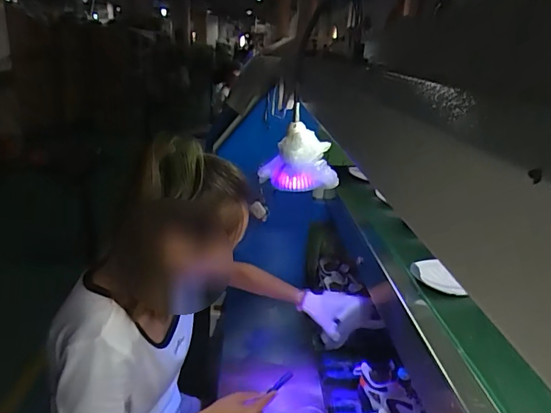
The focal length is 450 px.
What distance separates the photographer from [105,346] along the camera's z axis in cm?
70.5

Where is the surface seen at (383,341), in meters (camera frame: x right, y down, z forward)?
(0.301, 0.376, 1.234)

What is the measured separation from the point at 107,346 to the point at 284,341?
0.833 meters

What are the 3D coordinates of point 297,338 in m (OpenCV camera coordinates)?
(0.071, 0.416, 1.421)

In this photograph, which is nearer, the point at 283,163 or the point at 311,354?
the point at 283,163

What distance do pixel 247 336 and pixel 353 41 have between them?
1.081 meters

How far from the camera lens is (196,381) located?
1.364 metres

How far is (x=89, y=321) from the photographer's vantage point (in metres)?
0.722

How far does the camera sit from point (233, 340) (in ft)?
4.866

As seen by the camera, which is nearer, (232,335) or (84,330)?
(84,330)

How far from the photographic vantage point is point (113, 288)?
743mm

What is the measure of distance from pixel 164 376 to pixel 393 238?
1.847 feet

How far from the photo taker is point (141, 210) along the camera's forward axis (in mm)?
771

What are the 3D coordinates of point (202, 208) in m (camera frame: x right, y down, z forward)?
(-0.115, 0.004, 0.733)

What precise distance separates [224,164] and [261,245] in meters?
0.784

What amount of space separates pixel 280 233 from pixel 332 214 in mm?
215

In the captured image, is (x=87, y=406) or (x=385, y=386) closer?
(x=87, y=406)

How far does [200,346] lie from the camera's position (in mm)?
1374

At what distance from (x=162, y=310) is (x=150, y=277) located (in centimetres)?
6.3

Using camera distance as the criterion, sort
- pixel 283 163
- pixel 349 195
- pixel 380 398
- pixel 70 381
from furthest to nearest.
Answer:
pixel 349 195 > pixel 380 398 > pixel 283 163 > pixel 70 381

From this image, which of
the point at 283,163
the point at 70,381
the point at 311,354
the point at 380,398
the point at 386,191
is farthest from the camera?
the point at 311,354

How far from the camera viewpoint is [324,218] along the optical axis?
136.3 cm

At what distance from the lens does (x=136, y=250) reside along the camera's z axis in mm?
752
